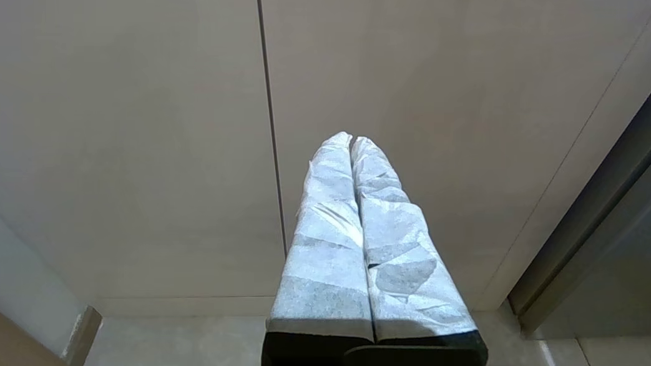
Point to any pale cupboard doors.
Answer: (414,67)
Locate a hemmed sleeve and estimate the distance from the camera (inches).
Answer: hemmed sleeve not visible
